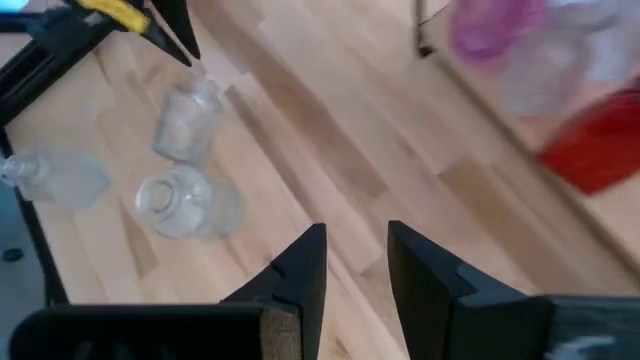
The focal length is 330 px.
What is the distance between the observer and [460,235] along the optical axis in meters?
0.31

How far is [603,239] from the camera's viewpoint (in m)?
0.28

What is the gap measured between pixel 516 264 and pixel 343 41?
0.30 m

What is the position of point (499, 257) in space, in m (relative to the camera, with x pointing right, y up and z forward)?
(0.161, -0.071, 0.299)

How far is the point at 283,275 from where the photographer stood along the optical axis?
0.07 meters

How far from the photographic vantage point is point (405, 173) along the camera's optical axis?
33.7 cm

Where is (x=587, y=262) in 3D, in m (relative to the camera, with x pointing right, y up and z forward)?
(0.229, -0.072, 0.282)

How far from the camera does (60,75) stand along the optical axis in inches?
19.54

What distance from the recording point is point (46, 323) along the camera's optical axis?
0.04 m

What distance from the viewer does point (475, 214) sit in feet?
1.02

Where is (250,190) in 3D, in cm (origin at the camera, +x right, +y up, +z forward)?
(-8.7, -1.2, 37.8)

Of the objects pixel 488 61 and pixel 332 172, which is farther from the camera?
pixel 332 172

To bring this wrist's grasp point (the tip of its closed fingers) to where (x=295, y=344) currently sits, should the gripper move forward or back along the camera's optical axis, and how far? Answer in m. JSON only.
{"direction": "back", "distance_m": 0.052}

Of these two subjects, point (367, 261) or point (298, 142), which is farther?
point (298, 142)

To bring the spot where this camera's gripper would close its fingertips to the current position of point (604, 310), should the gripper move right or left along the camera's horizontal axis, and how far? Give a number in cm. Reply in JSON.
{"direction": "right", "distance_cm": 2.0}

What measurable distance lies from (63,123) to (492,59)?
568 millimetres

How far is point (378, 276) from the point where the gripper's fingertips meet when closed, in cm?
23.1

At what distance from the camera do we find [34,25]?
0.42 metres

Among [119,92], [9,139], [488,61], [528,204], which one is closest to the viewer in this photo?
[488,61]

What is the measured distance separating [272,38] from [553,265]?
39.5 cm

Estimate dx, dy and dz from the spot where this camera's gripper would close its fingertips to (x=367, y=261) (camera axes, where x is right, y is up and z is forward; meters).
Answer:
(0.032, -0.063, 0.219)

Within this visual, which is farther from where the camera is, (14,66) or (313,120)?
(14,66)

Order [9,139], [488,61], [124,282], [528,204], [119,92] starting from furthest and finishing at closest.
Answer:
[9,139] > [119,92] > [124,282] > [528,204] > [488,61]

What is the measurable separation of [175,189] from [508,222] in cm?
30.9

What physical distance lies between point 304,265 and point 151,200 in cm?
26.6

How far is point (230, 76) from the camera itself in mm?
417

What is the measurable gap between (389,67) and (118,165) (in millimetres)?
373
